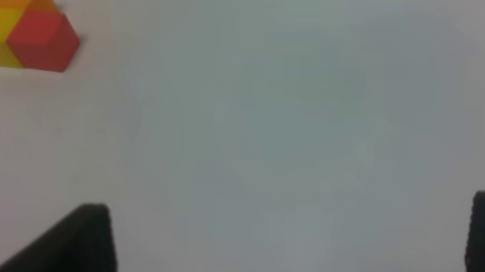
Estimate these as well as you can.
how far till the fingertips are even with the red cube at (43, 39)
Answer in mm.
Roughly 335mm.
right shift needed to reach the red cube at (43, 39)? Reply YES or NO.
NO
